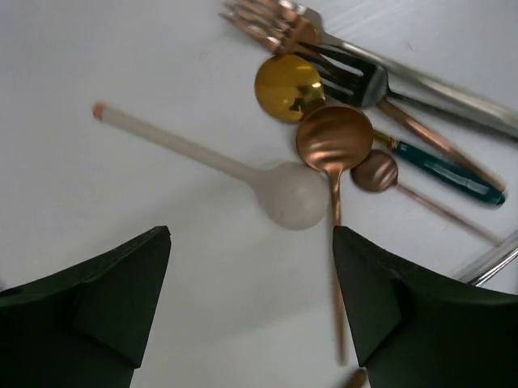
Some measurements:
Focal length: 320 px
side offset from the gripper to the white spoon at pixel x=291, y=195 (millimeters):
right by 27
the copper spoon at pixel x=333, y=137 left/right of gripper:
right
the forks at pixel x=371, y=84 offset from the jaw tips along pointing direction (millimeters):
89
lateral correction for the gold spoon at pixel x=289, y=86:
right
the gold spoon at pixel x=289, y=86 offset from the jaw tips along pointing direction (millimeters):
100
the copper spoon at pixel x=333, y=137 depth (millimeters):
194
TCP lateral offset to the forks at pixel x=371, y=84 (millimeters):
right by 71
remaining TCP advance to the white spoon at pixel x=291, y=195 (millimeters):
56
